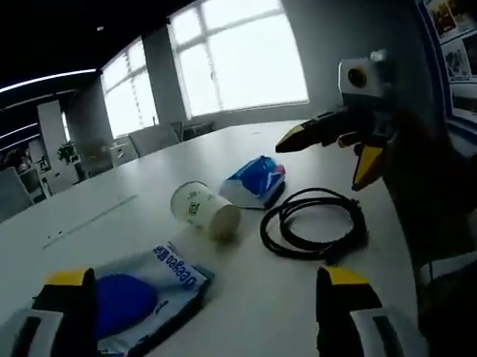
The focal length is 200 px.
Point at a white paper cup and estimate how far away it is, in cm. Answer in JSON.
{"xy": [197, 206], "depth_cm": 25.9}
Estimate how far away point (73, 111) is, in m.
4.957
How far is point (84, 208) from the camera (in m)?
0.501
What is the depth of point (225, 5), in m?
1.998
